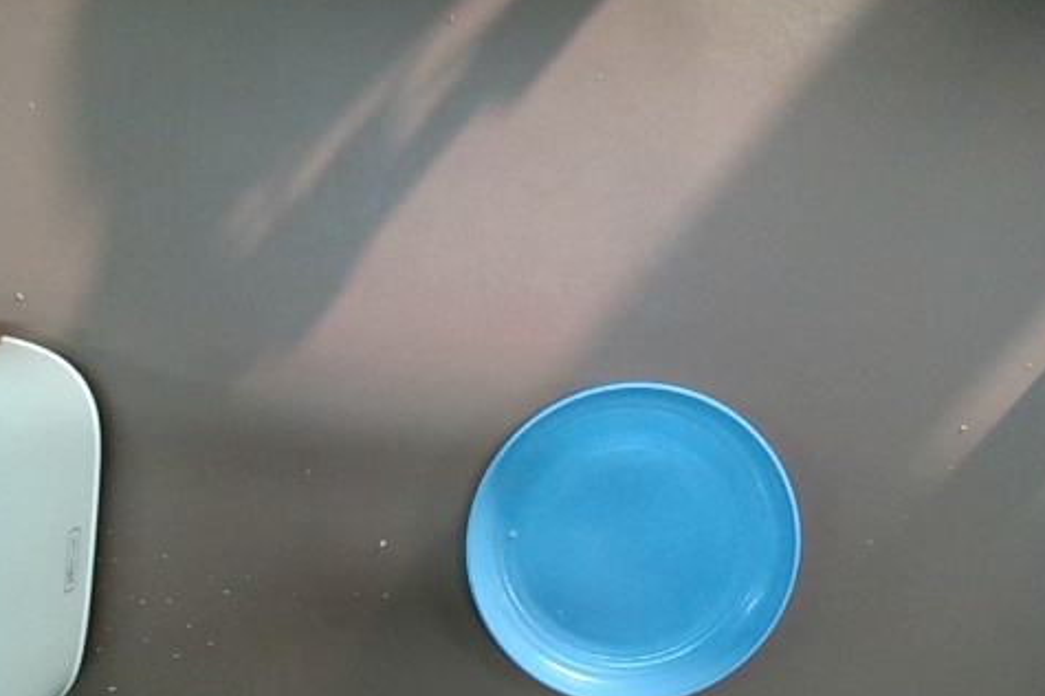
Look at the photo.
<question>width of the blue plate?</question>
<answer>roughly 7.8 inches</answer>
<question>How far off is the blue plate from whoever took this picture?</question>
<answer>roughly 20.6 inches</answer>
